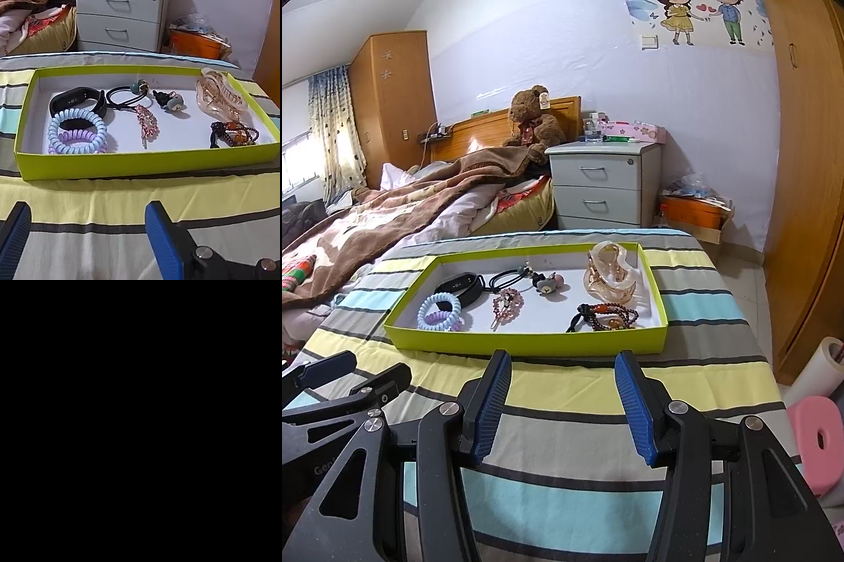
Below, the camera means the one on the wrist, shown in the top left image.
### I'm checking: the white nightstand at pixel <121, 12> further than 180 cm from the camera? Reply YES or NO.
NO.

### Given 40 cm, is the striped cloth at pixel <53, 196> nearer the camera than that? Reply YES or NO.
YES.

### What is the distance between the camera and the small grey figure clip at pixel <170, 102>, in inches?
10.6 in.

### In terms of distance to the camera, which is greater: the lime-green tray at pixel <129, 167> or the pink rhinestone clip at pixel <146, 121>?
The pink rhinestone clip.

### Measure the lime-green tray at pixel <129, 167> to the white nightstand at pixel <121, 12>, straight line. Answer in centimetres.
92.3 cm.

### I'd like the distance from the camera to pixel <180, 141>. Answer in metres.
0.250 m.

